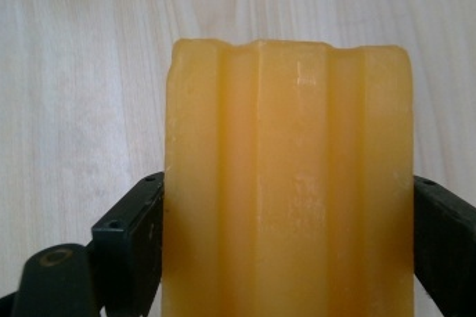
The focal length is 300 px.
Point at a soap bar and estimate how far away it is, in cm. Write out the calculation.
Location: (288, 231)
Edges: (165, 186), (411, 186)
Apparent span = 411 - 165 = 246 px
Actual span ~ 6.2 cm
Distance from the camera = focal length * actual span / apparent span = 300 * 6.2 / 246 = 7.6 cm
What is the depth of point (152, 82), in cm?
17.3
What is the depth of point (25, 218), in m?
0.163
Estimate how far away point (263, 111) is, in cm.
7.3
